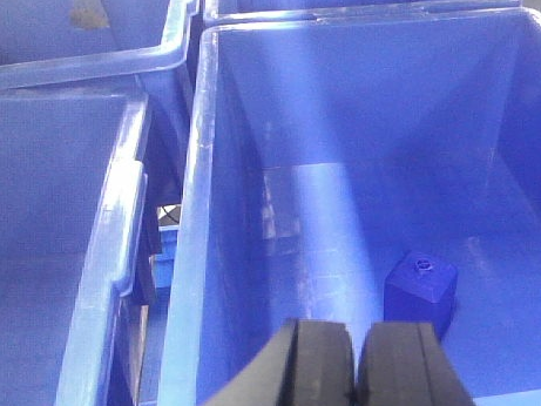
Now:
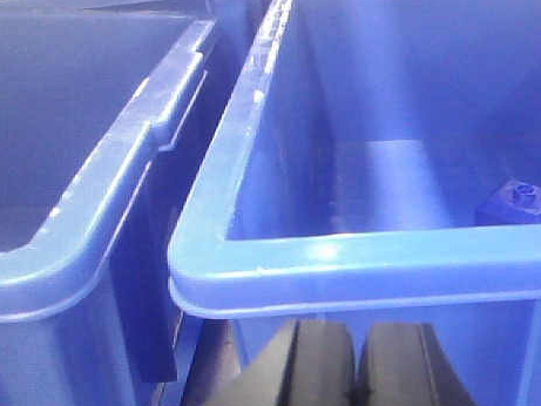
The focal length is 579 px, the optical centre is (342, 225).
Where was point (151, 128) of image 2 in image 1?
[113, 284]
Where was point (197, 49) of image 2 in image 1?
[136, 157]
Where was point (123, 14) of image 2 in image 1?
[55, 94]
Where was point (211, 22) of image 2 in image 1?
[143, 105]
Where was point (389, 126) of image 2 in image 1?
[313, 152]
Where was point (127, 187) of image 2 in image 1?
[104, 362]
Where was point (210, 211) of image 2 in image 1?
[178, 405]
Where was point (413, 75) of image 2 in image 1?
[333, 109]
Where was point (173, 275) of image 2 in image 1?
out of view
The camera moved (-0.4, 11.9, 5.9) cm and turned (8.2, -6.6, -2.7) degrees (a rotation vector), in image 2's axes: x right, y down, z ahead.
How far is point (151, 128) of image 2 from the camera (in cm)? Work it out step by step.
Same point in image 1: (113, 284)
Lens distortion: small
Corrected for the turn = (113, 284) rotated by (-8.2, 6.6, 2.7) degrees = (178, 356)
Parallax in y = 356 - 128 = 228 px
Pixels from centre = 356 - 225 = 131 px
Depth = (focal length * move down - pixels from centre * move ahead) / parallax = (579 * 11.9 - 131 * 5.9) / 228 = (6890.1 - 772.9) / 228 = 6117.2 / 228 = 26.8 cm
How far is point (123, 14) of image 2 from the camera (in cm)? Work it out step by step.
Same point in image 1: (55, 94)
Lens distortion: small
Corrected for the turn = (55, 94) rotated by (-8.2, 6.6, 2.7) degrees = (143, 172)
Parallax in y = 172 - 14 = 158 px
Pixels from centre = 172 - 225 = -53 px
Depth = (focal length * move down - pixels from centre * move ahead) / parallax = (579 * 11.9 - (-53) * 5.9) / 158 = (6890.1 - (-312.7)) / 158 = 7202.8 / 158 = 45.6 cm
